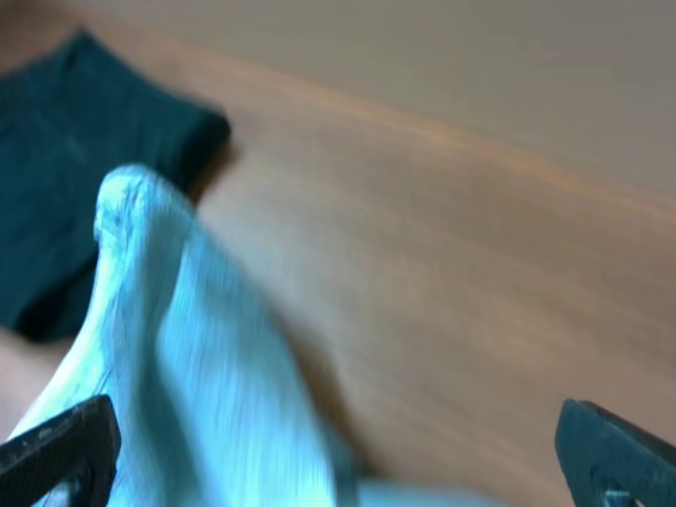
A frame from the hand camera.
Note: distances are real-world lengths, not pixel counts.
Find the distance between point (538, 20) and point (209, 228). Tell me briefly. About 29.3cm apart.
Point (209, 228) vs point (526, 478), which is nearer the lens? Tell me briefly. The nearer one is point (526, 478).
Please tell me the depth of point (296, 202) as seen from the camera. Tell me briefly. It's 39.8cm away.
what is distance of point (538, 20) to the camera
Tell me briefly. I'd estimate 29.1cm.
